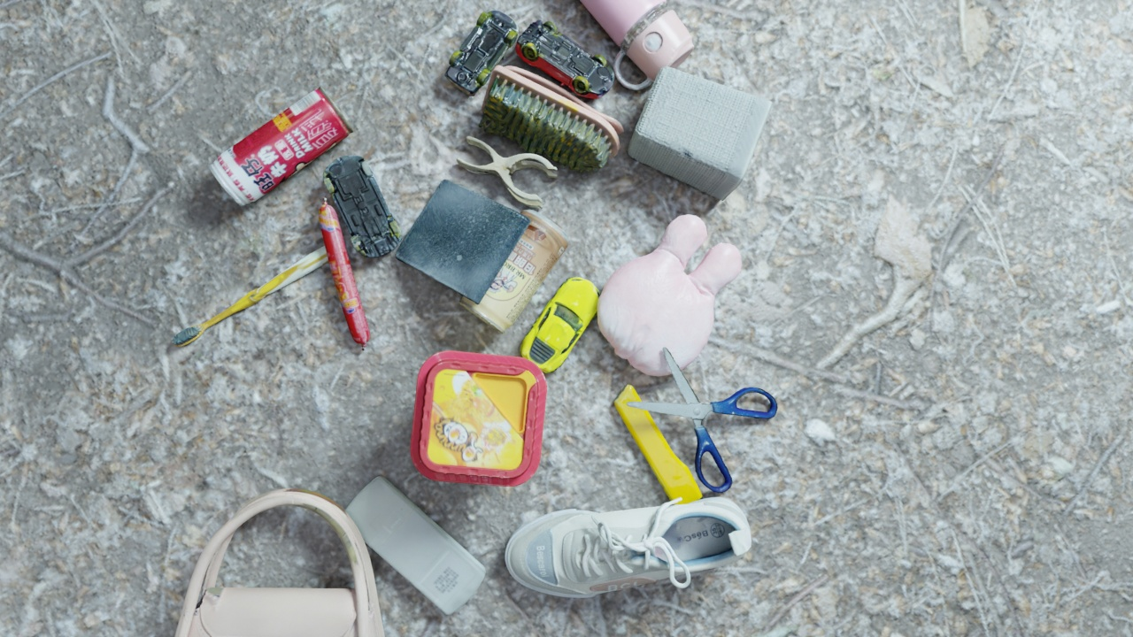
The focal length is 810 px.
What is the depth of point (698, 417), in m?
0.814
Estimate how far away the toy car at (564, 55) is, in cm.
83.1
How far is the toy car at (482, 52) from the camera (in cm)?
82.6
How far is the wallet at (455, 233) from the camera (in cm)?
79.5
